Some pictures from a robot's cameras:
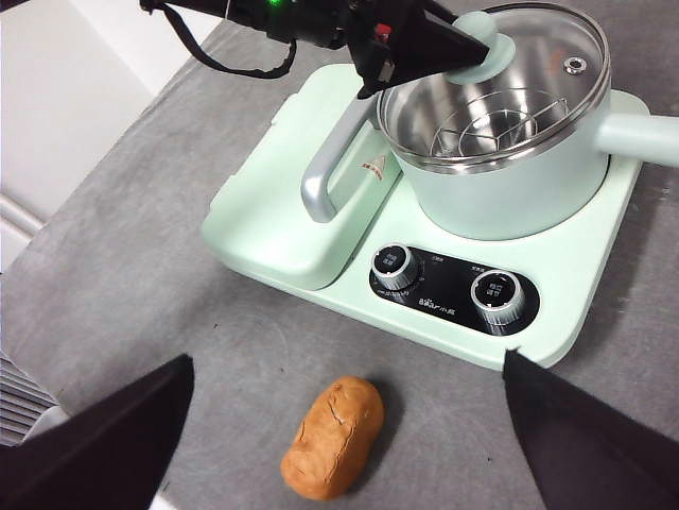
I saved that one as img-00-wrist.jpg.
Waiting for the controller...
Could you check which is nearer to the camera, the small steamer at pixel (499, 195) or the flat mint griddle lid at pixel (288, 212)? Going with the small steamer.
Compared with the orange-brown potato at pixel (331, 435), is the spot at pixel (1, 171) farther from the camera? yes
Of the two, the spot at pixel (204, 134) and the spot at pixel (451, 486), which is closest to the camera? The spot at pixel (451, 486) is nearer the lens.
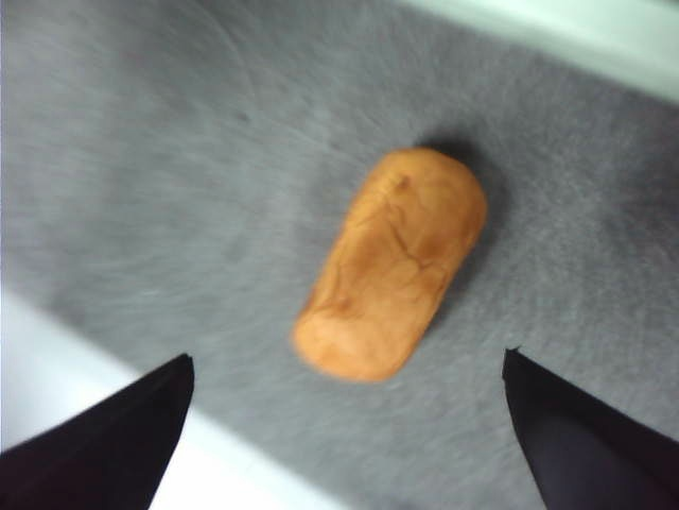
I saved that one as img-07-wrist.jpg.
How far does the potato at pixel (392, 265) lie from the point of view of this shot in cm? 16.1 centimetres.
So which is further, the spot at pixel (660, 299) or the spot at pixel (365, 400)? The spot at pixel (365, 400) is farther.
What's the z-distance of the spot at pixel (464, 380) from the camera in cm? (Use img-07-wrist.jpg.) About 20.6 centimetres.
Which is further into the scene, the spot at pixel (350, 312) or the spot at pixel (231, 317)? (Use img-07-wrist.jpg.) That's the spot at pixel (231, 317).
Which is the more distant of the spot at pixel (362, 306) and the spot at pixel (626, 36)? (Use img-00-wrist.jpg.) That's the spot at pixel (626, 36).
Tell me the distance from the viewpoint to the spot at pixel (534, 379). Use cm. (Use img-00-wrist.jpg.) I'd estimate 10.4 centimetres.
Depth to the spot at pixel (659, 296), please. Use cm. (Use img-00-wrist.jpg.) Maybe 34.9 centimetres.
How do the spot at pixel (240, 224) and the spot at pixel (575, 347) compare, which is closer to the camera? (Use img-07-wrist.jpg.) I'd say the spot at pixel (575, 347).
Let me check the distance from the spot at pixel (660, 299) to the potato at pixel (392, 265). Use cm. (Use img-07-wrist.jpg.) Roughly 10.7 centimetres.
